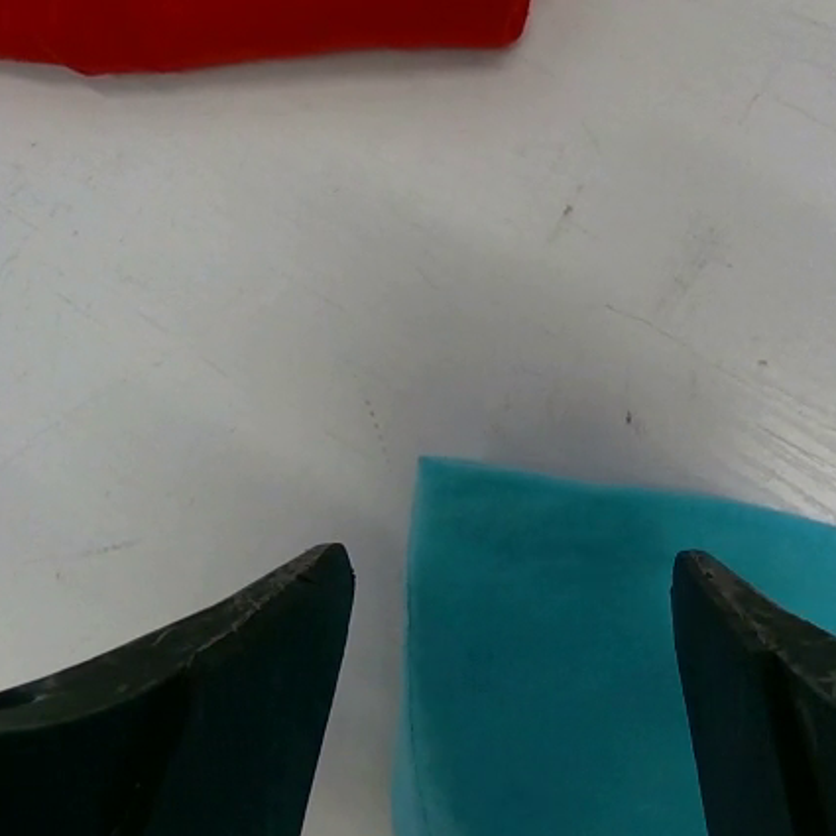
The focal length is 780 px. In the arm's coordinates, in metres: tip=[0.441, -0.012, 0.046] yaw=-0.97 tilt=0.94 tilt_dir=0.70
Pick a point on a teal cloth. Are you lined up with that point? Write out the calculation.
Teal cloth: pixel (545, 797)
Going straight down, the gripper lands at: (527, 559)
Error right in the image: about 0.004 m
Error up in the image: about -0.054 m
Image right, in the arm's axes = (cos(yaw), sin(yaw)) = (cos(-0.97), sin(-0.97)) = (0.565, -0.825)
Image up, in the arm's axes = (-sin(yaw), cos(yaw)) = (0.825, 0.565)
Move = error right * image right + error up * image up = 0.004 * (0.565, -0.825) + (-0.054) * (0.825, 0.565) = (-0.042, -0.034) m
New position = tip + move = (0.441, -0.012) + (-0.042, -0.034) = (0.399, -0.046) m
Distance to move = sqrt((-0.042)^2 + (-0.034)^2) = 0.054 m
Lined up (within 0.02 m)? 0.054 >= 0.02, so no
